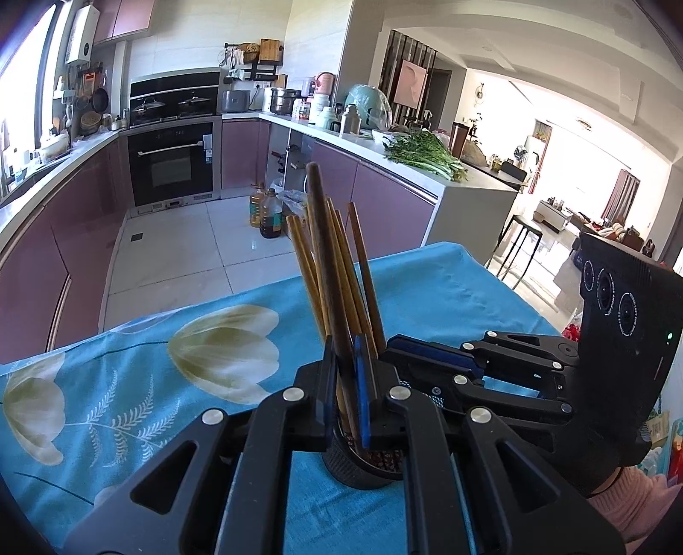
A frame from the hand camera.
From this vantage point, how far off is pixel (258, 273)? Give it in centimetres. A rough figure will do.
149 centimetres
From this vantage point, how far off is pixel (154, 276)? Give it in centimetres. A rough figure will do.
128 centimetres
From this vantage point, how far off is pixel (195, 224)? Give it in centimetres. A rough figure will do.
177 centimetres
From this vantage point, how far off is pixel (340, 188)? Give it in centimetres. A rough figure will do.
112 centimetres
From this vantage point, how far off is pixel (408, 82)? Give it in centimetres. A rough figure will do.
280 centimetres
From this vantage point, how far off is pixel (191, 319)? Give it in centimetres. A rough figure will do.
27 centimetres
